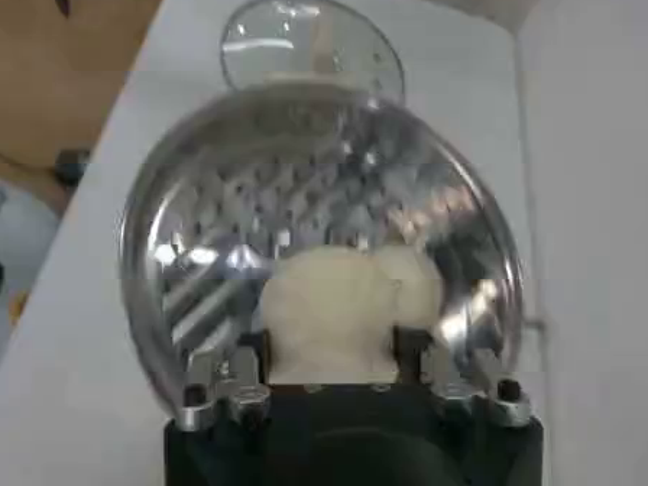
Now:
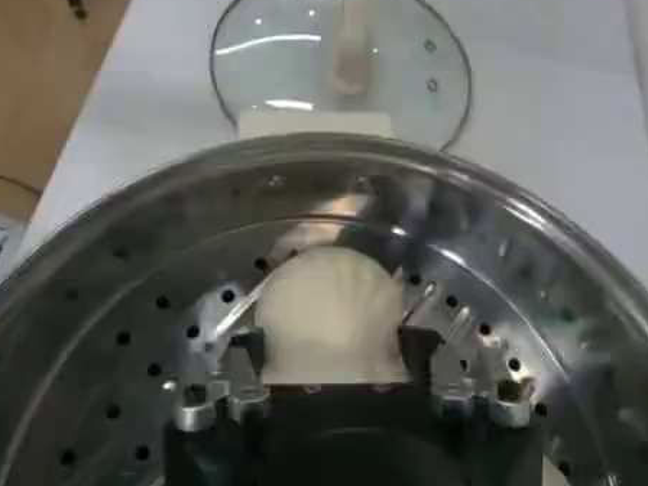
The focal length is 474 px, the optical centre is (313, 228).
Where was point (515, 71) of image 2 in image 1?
[435, 80]
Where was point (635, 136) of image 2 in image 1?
[512, 129]
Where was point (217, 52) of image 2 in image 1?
[224, 48]
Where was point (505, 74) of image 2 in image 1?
[428, 81]
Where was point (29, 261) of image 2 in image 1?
[182, 122]
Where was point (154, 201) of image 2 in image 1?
[236, 104]
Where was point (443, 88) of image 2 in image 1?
[384, 87]
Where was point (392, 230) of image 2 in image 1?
[350, 146]
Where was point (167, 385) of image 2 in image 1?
[225, 214]
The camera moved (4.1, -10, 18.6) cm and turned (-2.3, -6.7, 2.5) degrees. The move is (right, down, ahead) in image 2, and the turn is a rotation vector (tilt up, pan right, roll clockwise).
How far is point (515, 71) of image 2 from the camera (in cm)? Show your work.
Same point in image 1: (435, 80)
Lens distortion: small
Corrected for the turn = (435, 80) rotated by (2.3, 6.7, -2.5) degrees = (491, 46)
Parallax in y = 46 - 71 = -25 px
Pixels from centre = 46 - 228 = -182 px
Depth = (focal length * move down - pixels from centre * move ahead) / parallax = (474 * (-10) - (-182) * 18.6) / (-25) = (-4740 - (-3385.2)) / (-25) = -1354.8 / (-25) = 54.2 cm
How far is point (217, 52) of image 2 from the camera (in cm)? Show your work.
Same point in image 1: (224, 48)
Lens distortion: small
Corrected for the turn = (224, 48) rotated by (2.3, 6.7, -2.5) degrees = (271, 32)
Parallax in x = 271 - 217 = 54 px
Pixels from centre = 271 - 313 = -42 px
Depth = (focal length * move right - pixels from centre * move ahead) / parallax = (474 * 4.1 - (-42) * 18.6) / 54 = (1943.4 - (-781.2)) / 54 = 2724.6 / 54 = 50.5 cm
